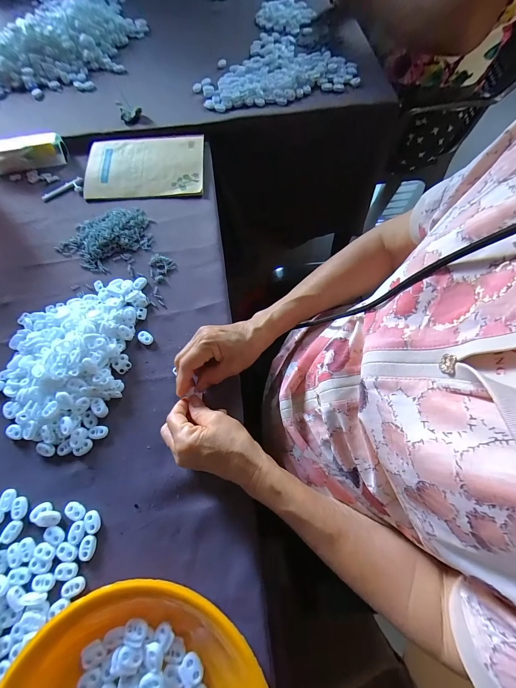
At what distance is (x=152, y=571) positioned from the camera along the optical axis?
0.282 m

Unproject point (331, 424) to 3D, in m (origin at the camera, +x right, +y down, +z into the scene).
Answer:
(0.071, 0.078, 0.260)

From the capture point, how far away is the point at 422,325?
7.70 inches

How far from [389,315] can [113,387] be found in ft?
1.068

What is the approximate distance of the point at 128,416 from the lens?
340 millimetres

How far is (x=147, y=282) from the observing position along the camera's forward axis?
410 millimetres

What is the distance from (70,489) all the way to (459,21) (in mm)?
977

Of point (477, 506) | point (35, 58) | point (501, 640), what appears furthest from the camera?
point (35, 58)

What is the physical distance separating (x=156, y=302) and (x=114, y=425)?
6.94 inches

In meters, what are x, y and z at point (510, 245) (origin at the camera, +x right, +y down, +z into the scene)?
(0.147, -0.058, 0.157)

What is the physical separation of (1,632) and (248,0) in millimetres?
1335

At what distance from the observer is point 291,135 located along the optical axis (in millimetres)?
544

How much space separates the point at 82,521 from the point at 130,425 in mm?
107

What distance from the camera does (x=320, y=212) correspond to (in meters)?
0.724

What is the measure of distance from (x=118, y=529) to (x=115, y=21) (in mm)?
1063

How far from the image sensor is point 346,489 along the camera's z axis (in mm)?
271

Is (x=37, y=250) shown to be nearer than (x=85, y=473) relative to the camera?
No

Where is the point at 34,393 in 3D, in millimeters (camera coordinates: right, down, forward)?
(-271, 61, 327)

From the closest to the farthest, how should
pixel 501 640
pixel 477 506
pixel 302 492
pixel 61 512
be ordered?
pixel 477 506
pixel 501 640
pixel 302 492
pixel 61 512

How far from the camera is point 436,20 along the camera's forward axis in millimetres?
514

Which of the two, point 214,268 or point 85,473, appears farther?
point 214,268

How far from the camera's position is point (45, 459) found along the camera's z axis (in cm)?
32.0

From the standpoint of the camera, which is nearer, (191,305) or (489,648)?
(489,648)
